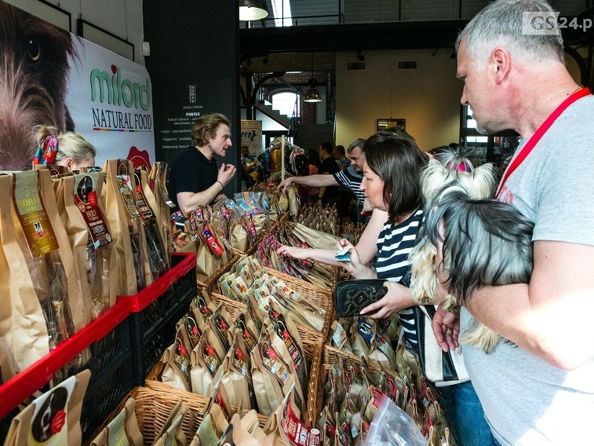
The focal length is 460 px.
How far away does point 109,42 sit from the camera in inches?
200

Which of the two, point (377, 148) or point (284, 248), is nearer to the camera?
point (377, 148)

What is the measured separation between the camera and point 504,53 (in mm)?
993

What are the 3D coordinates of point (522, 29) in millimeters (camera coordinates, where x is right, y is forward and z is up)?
(476, 973, 408)

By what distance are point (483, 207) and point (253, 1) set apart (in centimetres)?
474

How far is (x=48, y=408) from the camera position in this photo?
71 centimetres

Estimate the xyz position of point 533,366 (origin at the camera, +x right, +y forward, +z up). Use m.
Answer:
(0.51, 0.99, -0.31)

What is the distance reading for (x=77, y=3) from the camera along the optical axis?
14.7ft

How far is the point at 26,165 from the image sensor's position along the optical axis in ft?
12.6

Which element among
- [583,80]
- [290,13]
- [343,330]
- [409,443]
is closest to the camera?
[409,443]

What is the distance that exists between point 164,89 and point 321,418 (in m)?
5.33

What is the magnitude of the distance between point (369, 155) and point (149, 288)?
1.12m

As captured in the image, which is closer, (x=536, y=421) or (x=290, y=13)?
(x=536, y=421)

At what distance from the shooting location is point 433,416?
1.43m

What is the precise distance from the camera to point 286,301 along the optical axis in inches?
80.8

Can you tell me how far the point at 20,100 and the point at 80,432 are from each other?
3.68 meters

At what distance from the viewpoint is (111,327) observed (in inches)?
41.2

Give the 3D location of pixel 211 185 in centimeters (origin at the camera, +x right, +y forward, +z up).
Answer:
(-66, 352, 29)

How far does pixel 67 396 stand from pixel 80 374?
0.04 meters

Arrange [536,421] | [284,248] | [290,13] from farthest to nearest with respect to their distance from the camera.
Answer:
[290,13], [284,248], [536,421]

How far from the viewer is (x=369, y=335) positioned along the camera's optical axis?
76.5 inches

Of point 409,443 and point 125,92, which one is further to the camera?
point 125,92

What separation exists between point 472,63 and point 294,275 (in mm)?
1735
